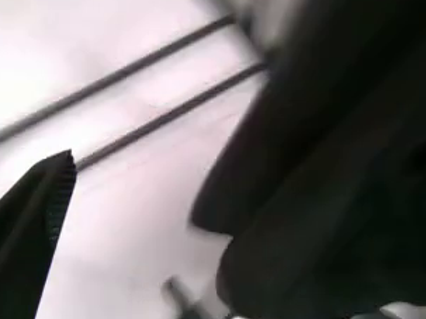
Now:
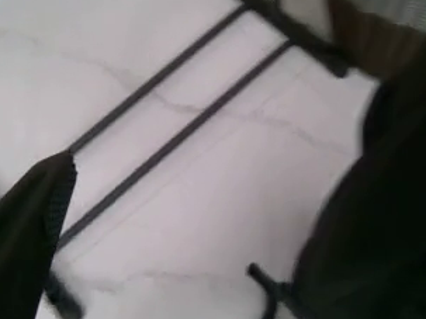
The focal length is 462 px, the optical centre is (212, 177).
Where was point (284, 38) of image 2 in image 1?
[258, 60]
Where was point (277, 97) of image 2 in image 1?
[237, 116]
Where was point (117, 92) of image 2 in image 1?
[82, 75]
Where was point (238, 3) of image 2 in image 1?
[219, 15]
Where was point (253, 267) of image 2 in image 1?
[173, 280]
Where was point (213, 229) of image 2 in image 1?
[147, 232]
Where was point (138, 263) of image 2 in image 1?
[66, 251]
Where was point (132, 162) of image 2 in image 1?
[82, 149]
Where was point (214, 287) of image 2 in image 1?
[136, 289]
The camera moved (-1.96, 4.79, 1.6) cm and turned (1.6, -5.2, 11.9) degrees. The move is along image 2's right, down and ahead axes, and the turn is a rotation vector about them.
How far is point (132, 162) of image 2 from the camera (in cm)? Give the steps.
Same point in image 1: (82, 149)
Lens distortion: small
With the camera's turn undone = (82, 149) rotated by (-1.6, 5.2, -11.9) degrees = (124, 185)
Parallax in y = 185 − 162 = 23 px
Pixels from centre = 185 − 177 = 8 px
Depth = (focal length × move down − pixels from centre × move ahead) / parallax = (462 × 4.79 − 8 × 1.6) / 23 = (2212.98 − 12.8) / 23 = 2200.18 / 23 = 95.7 cm
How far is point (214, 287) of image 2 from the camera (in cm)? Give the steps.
Same point in image 1: (136, 289)
Lens distortion: small
With the camera's turn undone = (136, 289) rotated by (-1.6, 5.2, -11.9) degrees = (204, 311)
Parallax in y = 311 − 287 = 24 px
Pixels from centre = 311 − 177 = 134 px
Depth = (focal length × move down − pixels from centre × move ahead) / parallax = (462 × 4.79 − 134 × 1.6) / 24 = (2212.98 − 214.4) / 24 = 1998.58 / 24 = 83.3 cm
